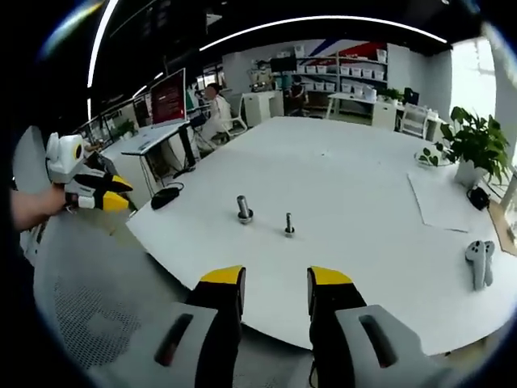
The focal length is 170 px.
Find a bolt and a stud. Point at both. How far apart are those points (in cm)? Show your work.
Bolt: pixel (288, 225), depth: about 33.0 cm
Stud: pixel (242, 208), depth: about 36.2 cm
Difference across the image: about 10.0 cm
Depth difference = 36.2 - 33.0 = 3.2 cm
Straight-line distance = sqrt(difference across the image^2 + depth difference^2) = sqrt(10.0^2 + 3.2^2) = 10.5 cm
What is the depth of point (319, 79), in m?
3.87
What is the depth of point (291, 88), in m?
4.15
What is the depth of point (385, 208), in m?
0.34
